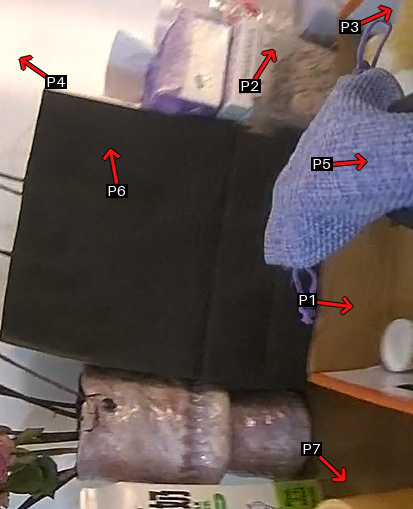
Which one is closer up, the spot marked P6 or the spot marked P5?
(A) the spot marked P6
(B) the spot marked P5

B

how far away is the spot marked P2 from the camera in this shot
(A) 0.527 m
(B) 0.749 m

A

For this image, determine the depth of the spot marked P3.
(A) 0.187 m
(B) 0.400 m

B

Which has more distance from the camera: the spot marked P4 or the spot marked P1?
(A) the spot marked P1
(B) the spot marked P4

B

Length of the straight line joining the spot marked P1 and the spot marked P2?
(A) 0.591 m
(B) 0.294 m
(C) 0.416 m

B

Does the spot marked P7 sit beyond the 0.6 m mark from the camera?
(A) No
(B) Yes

A

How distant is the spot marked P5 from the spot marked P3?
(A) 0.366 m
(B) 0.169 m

A

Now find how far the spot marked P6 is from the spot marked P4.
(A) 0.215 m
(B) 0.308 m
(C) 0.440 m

A

